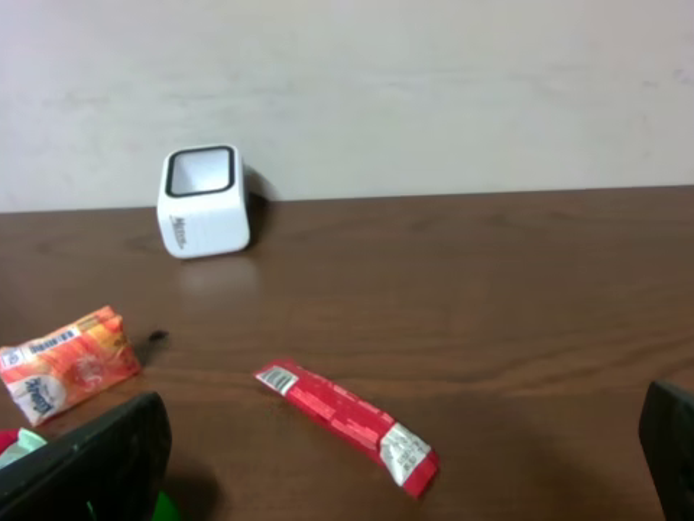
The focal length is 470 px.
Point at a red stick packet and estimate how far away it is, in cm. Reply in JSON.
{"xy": [337, 410], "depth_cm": 28.9}
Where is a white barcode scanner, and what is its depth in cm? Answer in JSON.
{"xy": [203, 187], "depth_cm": 49.9}
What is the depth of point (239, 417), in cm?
30.8
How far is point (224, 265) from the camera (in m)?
0.48
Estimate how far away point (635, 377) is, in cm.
31.7
